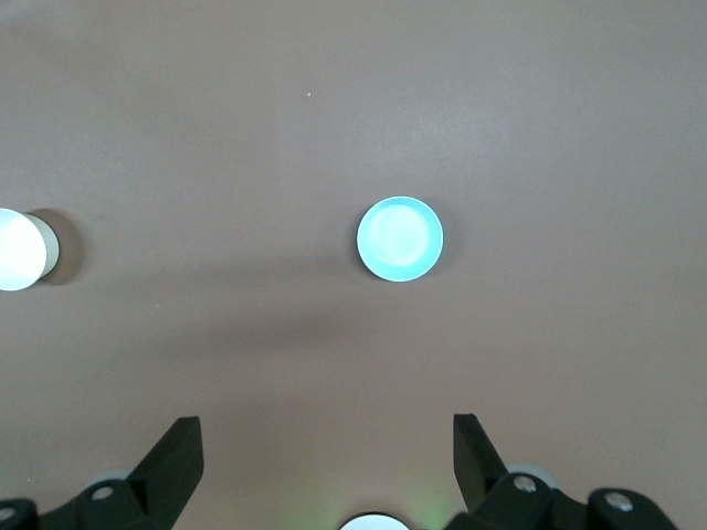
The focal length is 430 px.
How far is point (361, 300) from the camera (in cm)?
65.9
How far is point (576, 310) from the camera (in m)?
0.650
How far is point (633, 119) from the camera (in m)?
0.597
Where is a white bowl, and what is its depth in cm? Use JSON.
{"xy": [19, 248], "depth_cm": 59.6}
